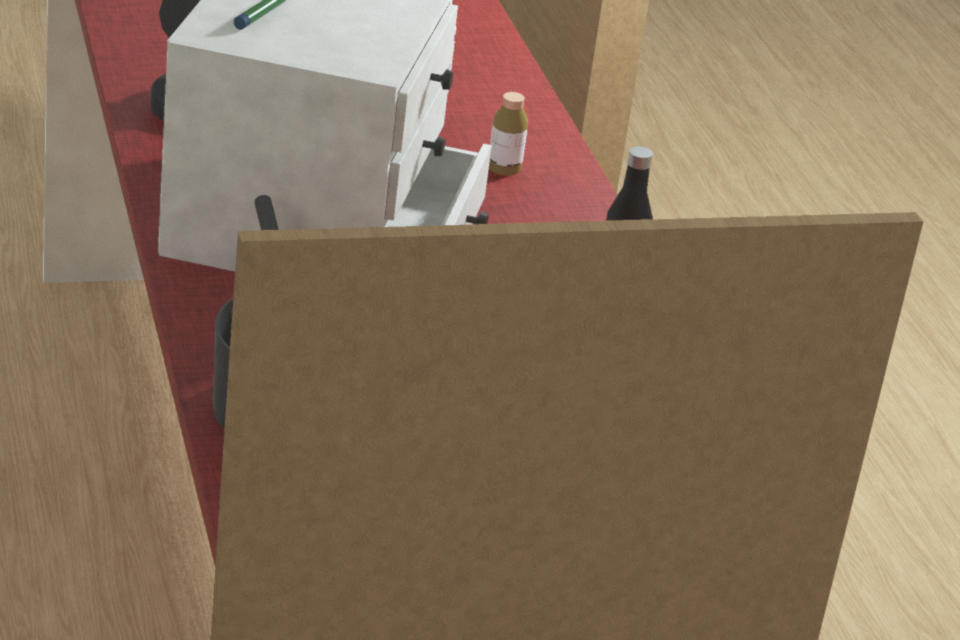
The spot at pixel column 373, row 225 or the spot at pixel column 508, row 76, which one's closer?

the spot at pixel column 373, row 225

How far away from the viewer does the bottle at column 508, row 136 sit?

10.5 feet

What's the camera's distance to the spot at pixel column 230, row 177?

9.3 feet

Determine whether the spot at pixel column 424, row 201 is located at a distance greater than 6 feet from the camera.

yes

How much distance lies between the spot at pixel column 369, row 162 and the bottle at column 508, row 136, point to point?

1.5 feet

